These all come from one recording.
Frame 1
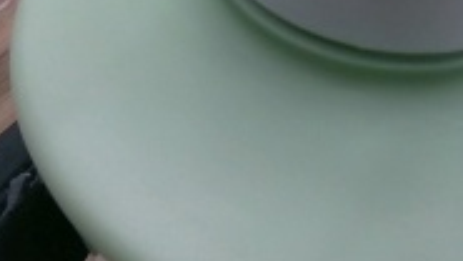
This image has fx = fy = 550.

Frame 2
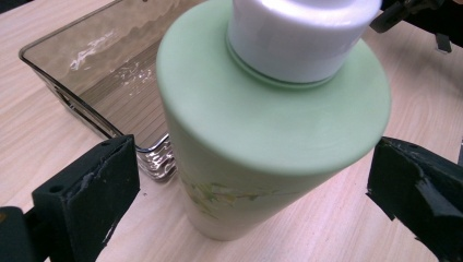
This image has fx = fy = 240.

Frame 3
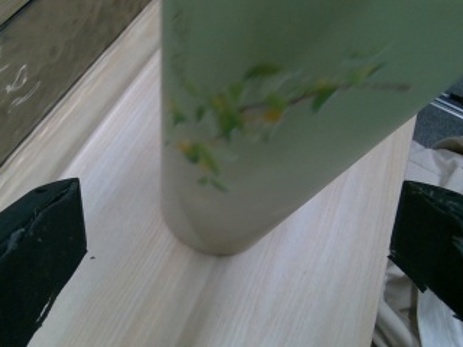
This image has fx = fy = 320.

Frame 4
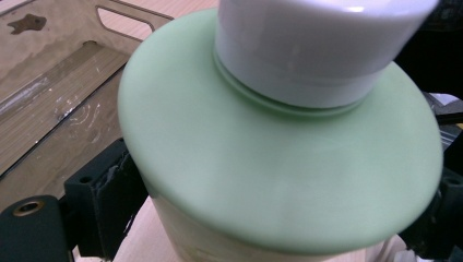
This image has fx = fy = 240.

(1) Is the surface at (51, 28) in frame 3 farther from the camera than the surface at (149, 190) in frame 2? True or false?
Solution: false
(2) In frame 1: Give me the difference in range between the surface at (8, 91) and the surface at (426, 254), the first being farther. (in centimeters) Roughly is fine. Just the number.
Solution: 24
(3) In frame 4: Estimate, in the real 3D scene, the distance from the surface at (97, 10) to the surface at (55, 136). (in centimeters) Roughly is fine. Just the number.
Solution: 17
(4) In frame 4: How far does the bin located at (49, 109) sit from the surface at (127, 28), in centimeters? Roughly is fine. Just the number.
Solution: 18
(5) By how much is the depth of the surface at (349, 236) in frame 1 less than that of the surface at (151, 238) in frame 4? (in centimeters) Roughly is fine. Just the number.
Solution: 16
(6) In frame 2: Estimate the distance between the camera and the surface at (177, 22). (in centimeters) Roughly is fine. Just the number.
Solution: 8
